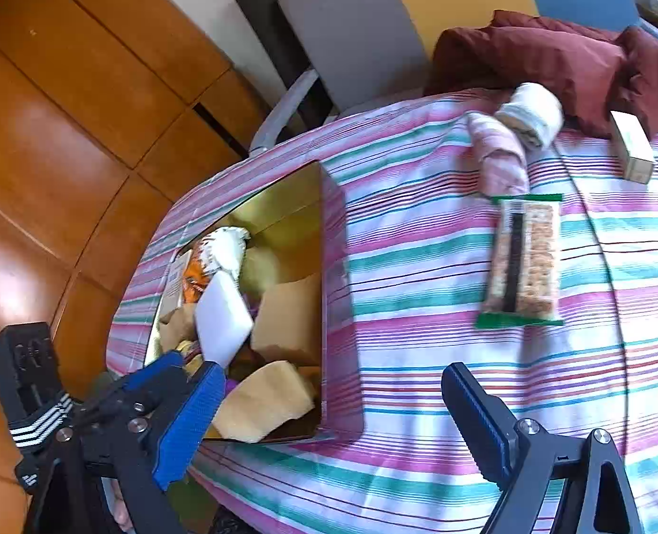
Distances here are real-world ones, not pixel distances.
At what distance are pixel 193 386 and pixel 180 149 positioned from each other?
1.08 metres

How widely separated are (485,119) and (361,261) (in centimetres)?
18.0

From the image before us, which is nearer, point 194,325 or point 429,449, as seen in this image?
point 429,449

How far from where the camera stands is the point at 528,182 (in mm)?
207

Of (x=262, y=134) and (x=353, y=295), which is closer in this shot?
(x=353, y=295)

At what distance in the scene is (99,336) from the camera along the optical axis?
0.66 metres

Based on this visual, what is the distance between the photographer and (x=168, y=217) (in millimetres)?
727

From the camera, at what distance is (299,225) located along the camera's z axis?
1.131 ft

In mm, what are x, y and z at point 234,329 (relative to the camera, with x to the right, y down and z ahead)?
(-79, 52, 232)

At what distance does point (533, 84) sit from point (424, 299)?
24.7 centimetres

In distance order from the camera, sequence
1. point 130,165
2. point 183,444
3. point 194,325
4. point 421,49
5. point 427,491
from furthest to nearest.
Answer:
point 130,165, point 421,49, point 194,325, point 427,491, point 183,444

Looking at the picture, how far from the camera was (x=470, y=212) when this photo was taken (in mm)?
221

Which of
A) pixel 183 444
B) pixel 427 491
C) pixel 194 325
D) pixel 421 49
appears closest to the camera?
pixel 183 444

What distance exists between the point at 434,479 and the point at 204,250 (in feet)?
1.05

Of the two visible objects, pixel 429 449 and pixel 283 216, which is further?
pixel 283 216

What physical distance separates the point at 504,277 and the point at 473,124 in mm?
150

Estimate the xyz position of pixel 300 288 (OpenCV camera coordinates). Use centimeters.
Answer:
(-2.2, 1.7, 22.6)

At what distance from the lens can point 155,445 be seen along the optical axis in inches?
2.30

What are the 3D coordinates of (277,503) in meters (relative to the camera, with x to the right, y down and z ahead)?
(-0.042, 0.189, 0.174)

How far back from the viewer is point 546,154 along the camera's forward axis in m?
0.20

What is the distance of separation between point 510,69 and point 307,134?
1.152 feet

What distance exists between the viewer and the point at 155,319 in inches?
13.46

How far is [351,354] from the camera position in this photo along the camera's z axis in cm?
20.0
